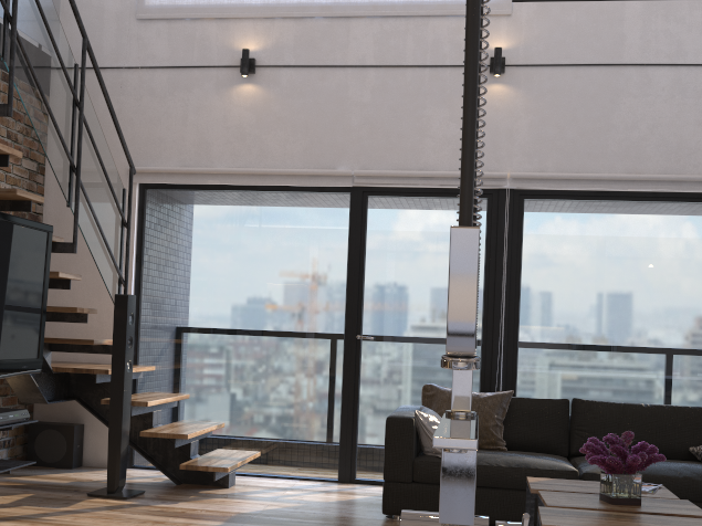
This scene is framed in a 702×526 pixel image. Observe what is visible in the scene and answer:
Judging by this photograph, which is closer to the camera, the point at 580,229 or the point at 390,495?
the point at 390,495

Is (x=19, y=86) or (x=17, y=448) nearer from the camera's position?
(x=19, y=86)

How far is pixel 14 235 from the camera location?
462 cm

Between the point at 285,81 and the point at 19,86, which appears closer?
the point at 19,86

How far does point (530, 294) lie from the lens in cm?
665

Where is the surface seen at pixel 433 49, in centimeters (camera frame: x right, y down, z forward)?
(56, -145, 679)

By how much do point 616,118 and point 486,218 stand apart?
1051 millimetres

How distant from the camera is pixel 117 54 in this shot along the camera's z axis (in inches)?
279

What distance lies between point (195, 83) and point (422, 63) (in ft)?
5.27

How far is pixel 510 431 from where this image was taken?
599 cm

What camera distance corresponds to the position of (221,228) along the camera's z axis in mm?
6951

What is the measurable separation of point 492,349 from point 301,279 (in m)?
1.40

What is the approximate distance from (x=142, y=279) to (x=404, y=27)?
100 inches

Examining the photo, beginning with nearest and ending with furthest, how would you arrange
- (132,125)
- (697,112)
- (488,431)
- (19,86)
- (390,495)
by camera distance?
1. (19,86)
2. (390,495)
3. (488,431)
4. (697,112)
5. (132,125)

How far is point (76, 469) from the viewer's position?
6714 mm

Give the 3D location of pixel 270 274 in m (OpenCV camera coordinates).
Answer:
(-0.57, 0.08, 6.88)

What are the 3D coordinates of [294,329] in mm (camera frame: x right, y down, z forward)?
(-395, 468, 6825)

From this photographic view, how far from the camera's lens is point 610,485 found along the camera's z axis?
4.14 metres

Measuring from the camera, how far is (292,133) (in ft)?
22.5

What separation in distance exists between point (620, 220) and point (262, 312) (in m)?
2.50

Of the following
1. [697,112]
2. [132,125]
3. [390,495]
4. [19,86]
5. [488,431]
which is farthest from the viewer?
[132,125]

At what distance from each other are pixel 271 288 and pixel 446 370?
1341mm

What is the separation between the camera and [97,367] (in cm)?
625
